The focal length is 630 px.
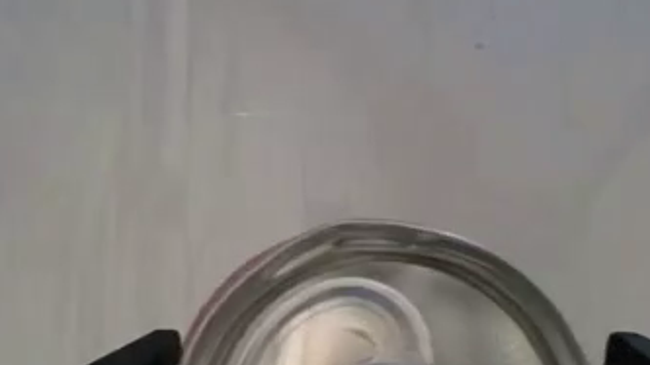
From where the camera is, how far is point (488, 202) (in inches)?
8.76

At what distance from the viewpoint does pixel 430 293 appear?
102mm

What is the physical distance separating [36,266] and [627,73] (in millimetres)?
226

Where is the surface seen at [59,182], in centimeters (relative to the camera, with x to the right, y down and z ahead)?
(-9.7, 0.0, 23.0)

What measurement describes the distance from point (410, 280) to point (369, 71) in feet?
0.501

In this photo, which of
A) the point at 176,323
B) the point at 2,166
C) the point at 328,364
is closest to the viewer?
the point at 328,364

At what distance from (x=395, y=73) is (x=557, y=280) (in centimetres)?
9.6

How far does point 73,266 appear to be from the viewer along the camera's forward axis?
217mm

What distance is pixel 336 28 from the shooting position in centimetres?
25.3

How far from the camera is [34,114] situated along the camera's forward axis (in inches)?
9.52

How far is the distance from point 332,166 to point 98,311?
96 millimetres

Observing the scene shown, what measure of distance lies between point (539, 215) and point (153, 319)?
13.7 centimetres

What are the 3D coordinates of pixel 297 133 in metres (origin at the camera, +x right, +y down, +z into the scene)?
(-0.010, -0.017, 0.235)

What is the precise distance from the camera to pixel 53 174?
0.231m

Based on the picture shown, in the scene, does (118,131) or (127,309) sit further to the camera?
(118,131)

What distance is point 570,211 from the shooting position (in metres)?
0.221

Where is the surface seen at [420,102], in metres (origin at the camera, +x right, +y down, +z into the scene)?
(0.035, -0.029, 0.239)

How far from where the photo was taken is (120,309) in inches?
8.29

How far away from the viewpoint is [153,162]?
0.762 ft

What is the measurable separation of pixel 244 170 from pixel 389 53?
0.072m

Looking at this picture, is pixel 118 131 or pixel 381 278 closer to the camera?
pixel 381 278

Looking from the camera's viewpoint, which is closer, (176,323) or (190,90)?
(176,323)

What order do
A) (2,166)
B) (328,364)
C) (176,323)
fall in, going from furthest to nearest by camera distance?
(2,166) > (176,323) > (328,364)
